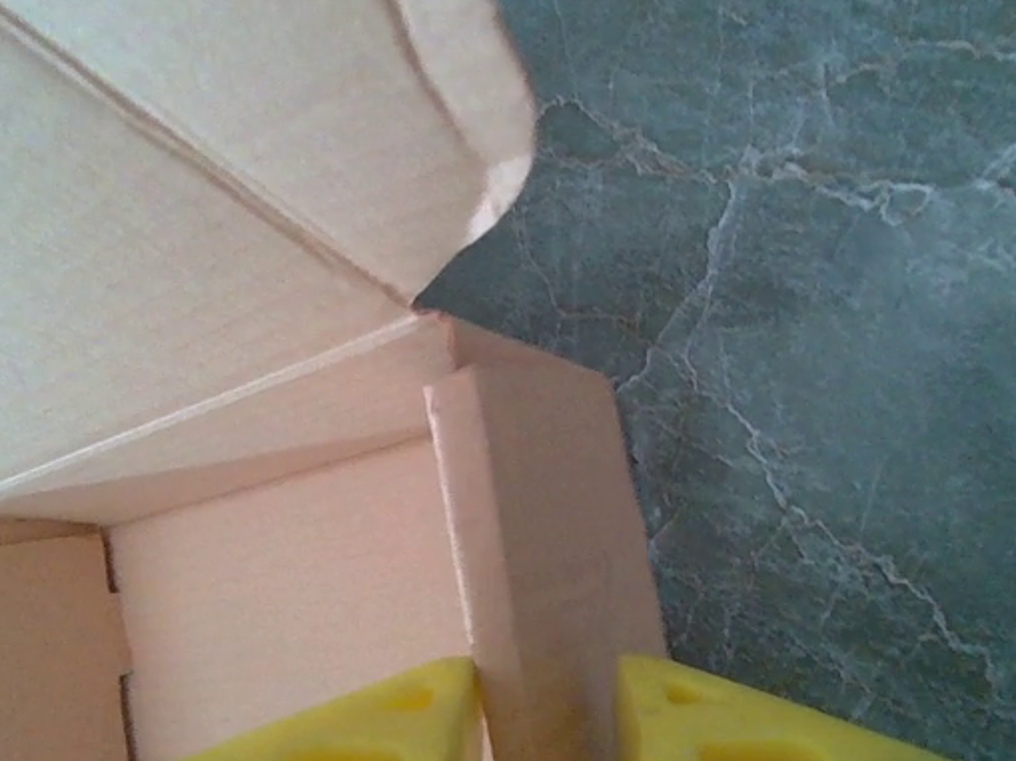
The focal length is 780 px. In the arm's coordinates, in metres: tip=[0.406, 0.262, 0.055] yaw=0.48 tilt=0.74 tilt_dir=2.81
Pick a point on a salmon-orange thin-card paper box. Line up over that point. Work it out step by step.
Salmon-orange thin-card paper box: at (238, 488)
Spot straight below the gripper: (548, 690)
Offset right in the picture ≈ -0.097 m
Offset up in the picture ≈ 0.020 m
Picture right, in the arm's axes = (cos(yaw), sin(yaw)) = (cos(0.48), sin(0.48)) = (0.887, 0.462)
Picture up, in the arm's axes = (-sin(yaw), cos(yaw)) = (-0.462, 0.887)
Move = offset right · picture right + offset up · picture up = -0.097 · (0.887, 0.462) + 0.020 · (-0.462, 0.887) = (-0.095, -0.027) m
Target = tip + move = (0.406, 0.262) + (-0.095, -0.027) = (0.311, 0.235) m
Distance to move = √((-0.095)² + (-0.027)²) = 0.099 m
Lined up already (within 0.02 m)? 0.099 ≥ 0.02, so no
